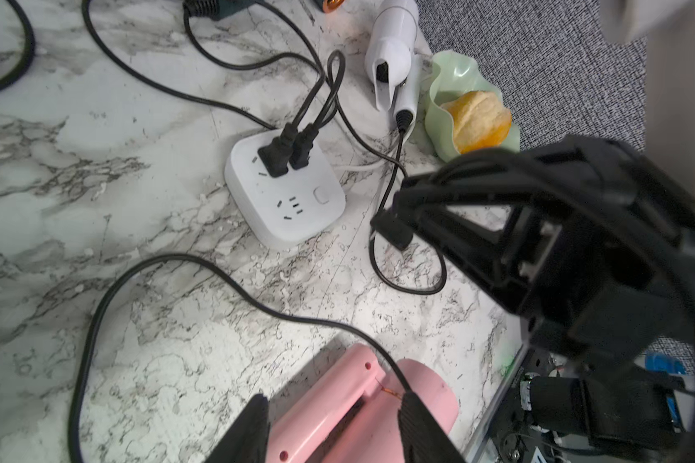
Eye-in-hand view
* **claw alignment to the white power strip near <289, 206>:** left 0.04 m; up 0.01 m
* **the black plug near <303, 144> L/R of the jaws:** left
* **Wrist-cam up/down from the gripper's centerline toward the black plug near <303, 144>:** up
